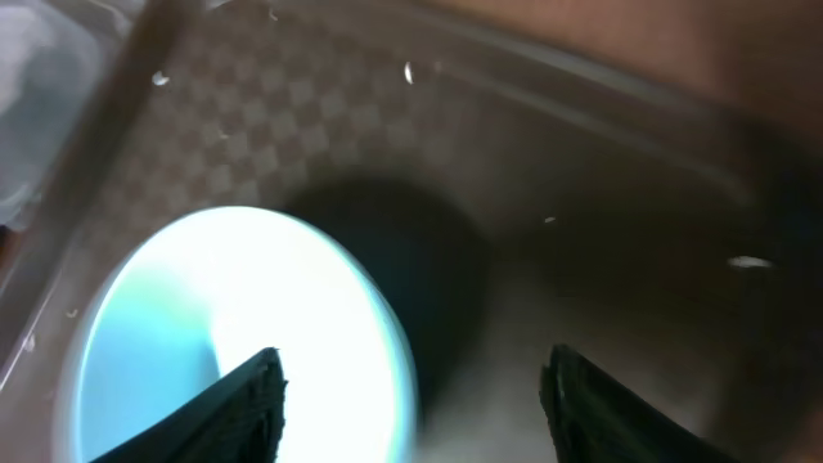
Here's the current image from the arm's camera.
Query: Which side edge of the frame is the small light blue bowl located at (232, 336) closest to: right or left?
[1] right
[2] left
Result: 2
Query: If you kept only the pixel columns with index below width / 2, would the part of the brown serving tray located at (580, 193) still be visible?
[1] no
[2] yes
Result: 1
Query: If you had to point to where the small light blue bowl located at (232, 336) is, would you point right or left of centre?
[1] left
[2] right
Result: 1
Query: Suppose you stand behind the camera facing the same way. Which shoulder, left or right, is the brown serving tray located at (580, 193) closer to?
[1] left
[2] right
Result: 2
